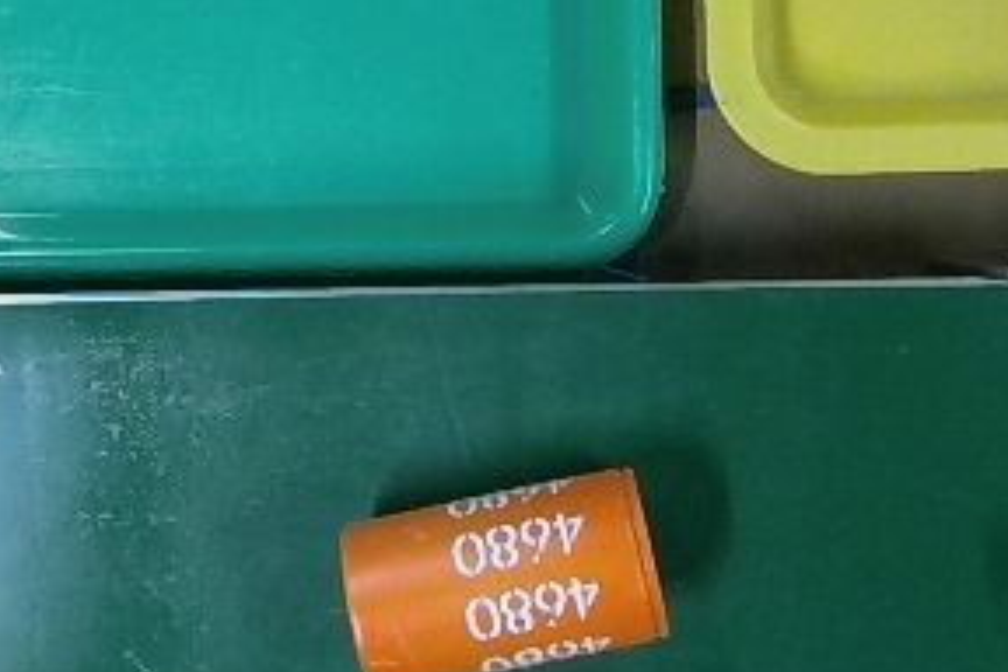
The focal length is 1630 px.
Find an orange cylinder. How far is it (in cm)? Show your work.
Position in the image: (523, 579)
Edge pixels: (348, 612), (653, 551)
Size in the image = √((653 - 348)² + (612 - 551)²) = 311 px
Real size ≈ 8.3 cm
Depth = focal length × real size / size in the image = 1630 × 8.3 / 311 = 43.5 cm
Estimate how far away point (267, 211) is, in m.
0.521
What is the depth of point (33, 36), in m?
0.522
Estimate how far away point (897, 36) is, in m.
0.514
